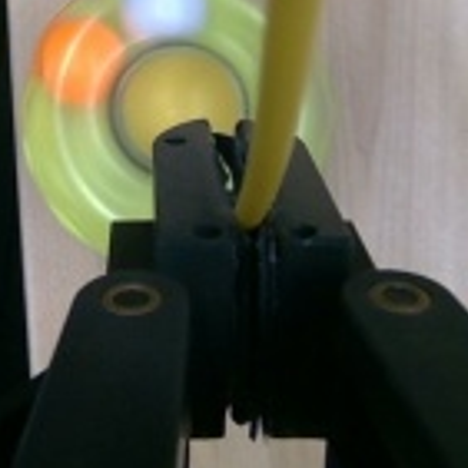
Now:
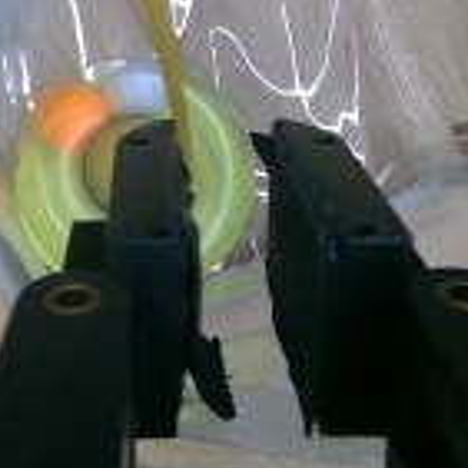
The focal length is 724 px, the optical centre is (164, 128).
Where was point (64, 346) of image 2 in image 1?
on the gripper
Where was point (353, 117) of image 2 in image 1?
out of view
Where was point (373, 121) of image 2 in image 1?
out of view
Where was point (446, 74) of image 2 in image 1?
out of view
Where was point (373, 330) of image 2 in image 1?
on the gripper
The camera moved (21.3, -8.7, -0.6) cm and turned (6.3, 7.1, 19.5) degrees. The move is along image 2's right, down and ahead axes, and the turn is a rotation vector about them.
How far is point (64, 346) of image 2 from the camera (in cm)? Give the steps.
Match in image 1: it moves with the camera, so can't triangulate
Depth by eye ≈ 6.6 cm
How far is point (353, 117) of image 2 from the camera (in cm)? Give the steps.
Match in image 1: out of view, so can't triangulate
Depth by eye ≈ 32.8 cm
